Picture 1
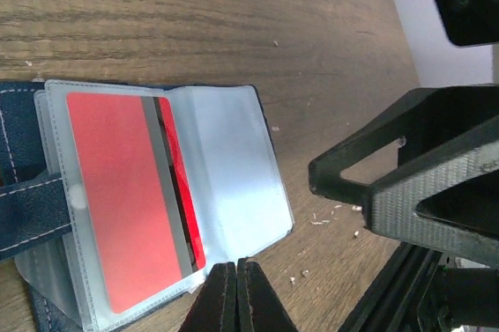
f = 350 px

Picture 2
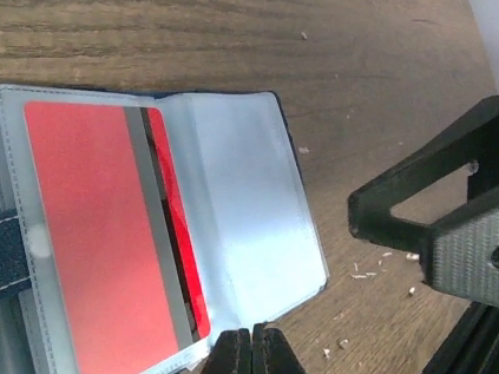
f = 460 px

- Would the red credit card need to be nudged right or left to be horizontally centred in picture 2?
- Right
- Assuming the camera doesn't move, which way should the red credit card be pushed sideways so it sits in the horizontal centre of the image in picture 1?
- Right
